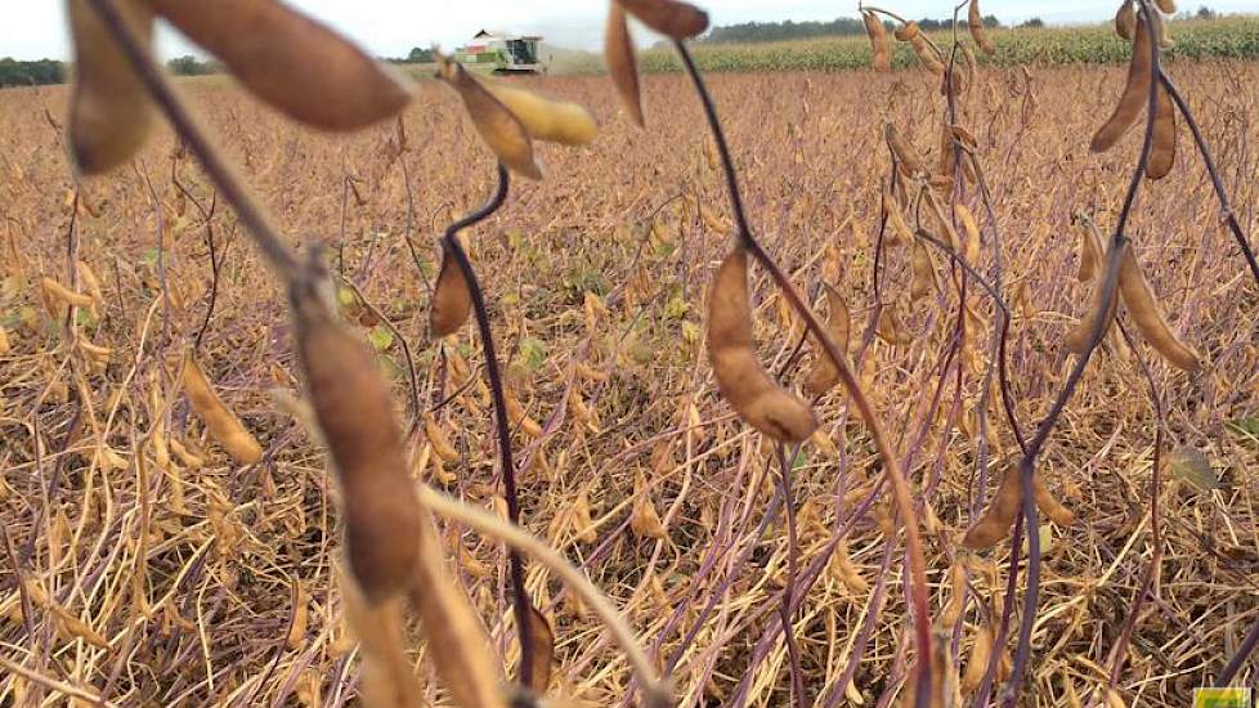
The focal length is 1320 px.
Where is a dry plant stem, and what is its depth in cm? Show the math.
Position in the image: (843, 375)
Edge pixels: (679, 45), (926, 694)
Size in the image = √((926 − 679)² + (694 − 45)²) = 694 px
Actual size ≈ 21.0 cm
Distance from the camera = focal length × actual size / size in the image = 1320 × 21.0 / 694 = 39.9 cm
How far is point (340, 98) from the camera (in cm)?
28.3
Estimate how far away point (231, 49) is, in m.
0.279
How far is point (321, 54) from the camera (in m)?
0.284
